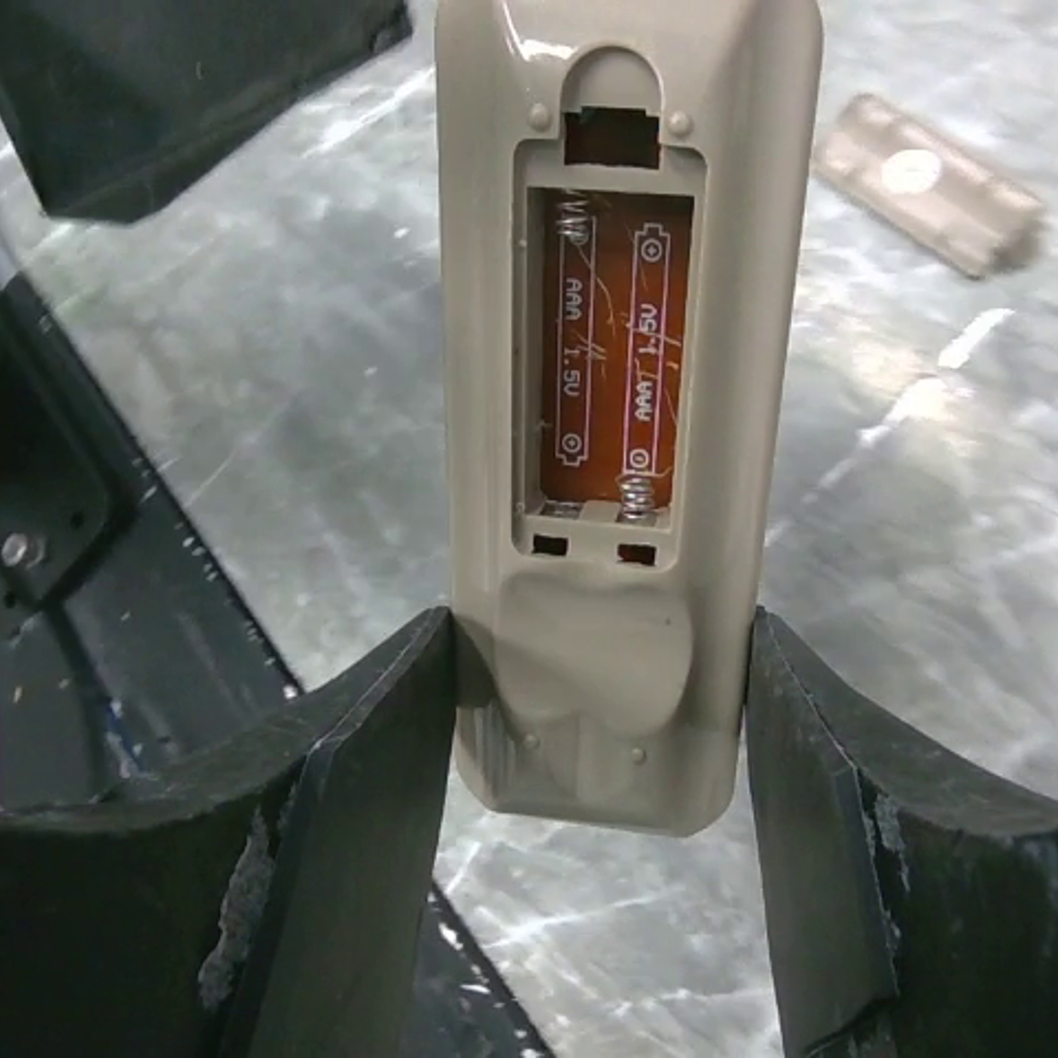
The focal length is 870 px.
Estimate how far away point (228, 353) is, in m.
0.289
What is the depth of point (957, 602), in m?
0.205
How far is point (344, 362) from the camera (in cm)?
27.2
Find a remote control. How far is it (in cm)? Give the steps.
Location: (479, 331)
Edge pixels: (448, 417), (779, 417)
Apparent size = 779 - 448 = 331 px
Actual size ~ 4.6 cm
Distance = focal length * actual size / apparent size = 870 * 4.6 / 331 = 12.1 cm
